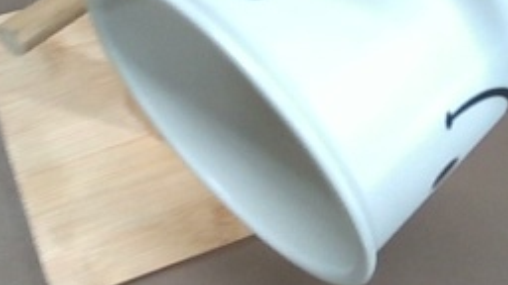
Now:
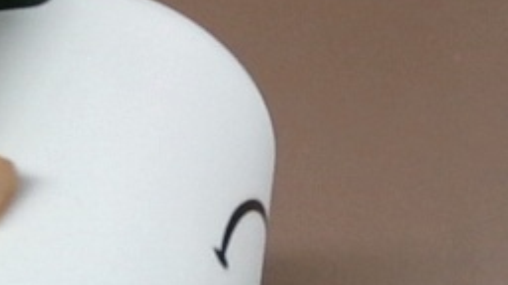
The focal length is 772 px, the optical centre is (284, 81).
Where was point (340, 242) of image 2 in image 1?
out of view
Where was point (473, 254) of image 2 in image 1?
out of view
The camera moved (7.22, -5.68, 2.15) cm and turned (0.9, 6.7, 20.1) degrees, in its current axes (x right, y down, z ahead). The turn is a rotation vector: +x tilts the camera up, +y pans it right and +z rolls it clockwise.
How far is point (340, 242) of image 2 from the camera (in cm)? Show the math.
Match in image 1: out of view, so can't triangulate
Depth by eye ≈ 45.7 cm
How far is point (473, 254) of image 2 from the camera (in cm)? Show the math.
Match in image 1: out of view, so can't triangulate
Depth by eye ≈ 46.9 cm
